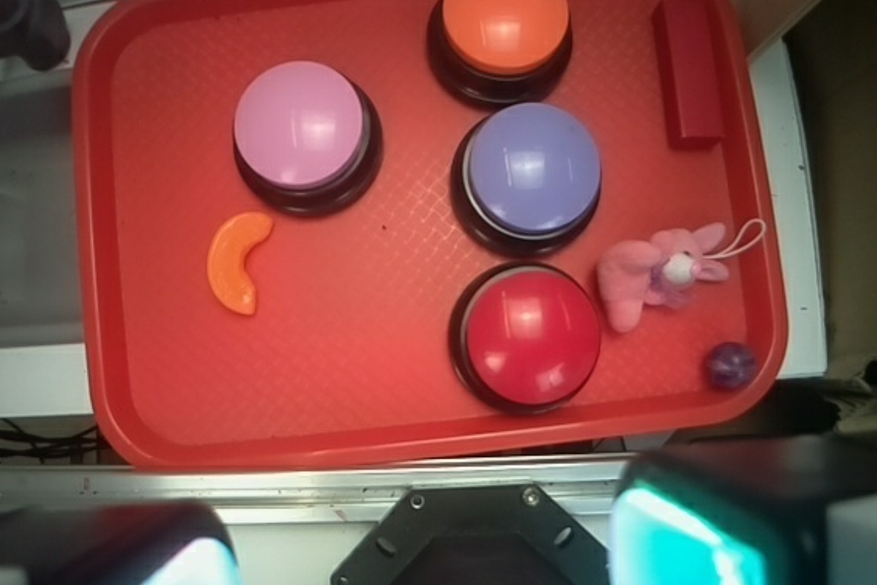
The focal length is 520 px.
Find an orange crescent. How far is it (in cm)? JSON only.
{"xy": [240, 262], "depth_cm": 29.5}
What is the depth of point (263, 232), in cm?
29.8
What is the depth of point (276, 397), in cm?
29.9
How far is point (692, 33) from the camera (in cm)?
30.5
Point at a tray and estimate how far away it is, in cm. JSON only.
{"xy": [115, 403], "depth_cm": 28.8}
